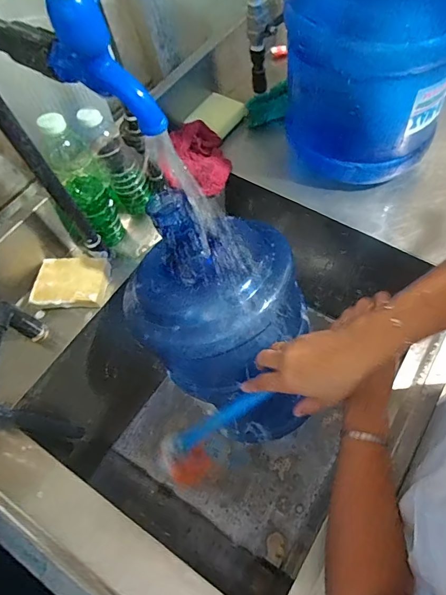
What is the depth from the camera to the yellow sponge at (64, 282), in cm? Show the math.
Opposite edges: (33, 283), (109, 281)
True size across the view ≈ 11.5 cm
Size in the image = √((109 - 33)² + (283 - 281)²) = 76 px
Focal length ≈ 380 px
Distance = focal length · true size / size in the image = 380 · 11.5 / 76 = 57.5 cm
